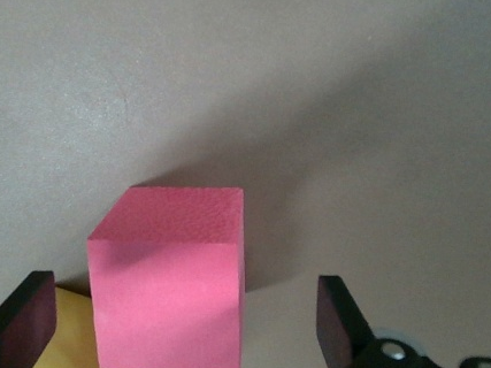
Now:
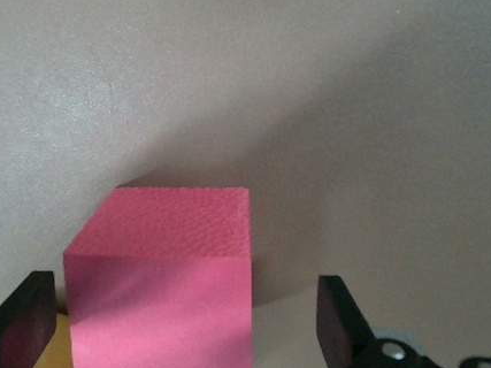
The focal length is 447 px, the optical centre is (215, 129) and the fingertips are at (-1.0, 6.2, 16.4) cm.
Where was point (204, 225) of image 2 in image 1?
[202, 218]
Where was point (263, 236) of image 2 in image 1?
[256, 229]
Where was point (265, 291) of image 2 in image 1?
[258, 278]
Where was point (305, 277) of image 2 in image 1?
[293, 266]
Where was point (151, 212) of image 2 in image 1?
[158, 207]
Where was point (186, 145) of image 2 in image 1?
[190, 151]
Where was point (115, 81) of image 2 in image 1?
[129, 96]
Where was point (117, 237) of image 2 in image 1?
[130, 228]
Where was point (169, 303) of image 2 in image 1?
[172, 281]
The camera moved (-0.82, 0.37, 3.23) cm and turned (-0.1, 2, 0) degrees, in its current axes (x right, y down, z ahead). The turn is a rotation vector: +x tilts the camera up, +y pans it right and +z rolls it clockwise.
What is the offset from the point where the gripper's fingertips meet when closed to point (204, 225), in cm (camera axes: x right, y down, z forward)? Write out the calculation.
In image 1: (202, 218)
Lens distortion: small
With the camera's turn undone = (202, 218) rotated by (0.1, -2, 0) degrees = (186, 217)
Parallax in x = 186 - 204 = -18 px
Pixels from centre = 186 - 215 = -29 px
Depth = (focal length * move right - pixels from centre * move ahead) / parallax = (447 * (-0.82) - (-29) * 3.23) / (-18) = (-366.54 - (-93.67)) / (-18) = -272.87 / (-18) = 15.2 cm
Right of the camera = (x - centre x) * depth / focal length = (204 - 215) * 15.2 / 447 = -0.4 cm
Down from the camera = (y - centre y) * depth / focal length = (225 - 129) * 15.2 / 447 = 3.3 cm
Offset = (right, down, depth) - fingertips = (-0.4, 3.3, 15.2) - (-1.0, 6.2, 16.4) = (0.6, -2.9, -1.2) cm
Between the fingers? no
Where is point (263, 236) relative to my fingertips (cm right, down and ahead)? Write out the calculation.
In image 1: (256, 229)
Lens distortion: small
With the camera's turn undone = (256, 229) rotated by (0.1, -2, 0) degrees = (240, 228)
Parallax in x = 240 - 263 = -23 px
Pixels from centre = 240 - 215 = 25 px
Depth = (focal length * move right - pixels from centre * move ahead) / parallax = (447 * (-0.82) - 25 * 3.23) / (-23) = (-366.54 - 80.75) / (-23) = -447.29 / (-23) = 19.4 cm
Right of the camera = (x - centre x) * depth / focal length = (263 - 215) * 19.4 / 447 = 2.1 cm
Down from the camera = (y - centre y) * depth / focal length = (236 - 129) * 19.4 / 447 = 4.6 cm
Offset = (right, down, depth) - fingertips = (2.1, 4.6, 19.4) - (-1.0, 6.2, 16.4) = (3.1, -1.6, 3.0) cm
Between the fingers? no
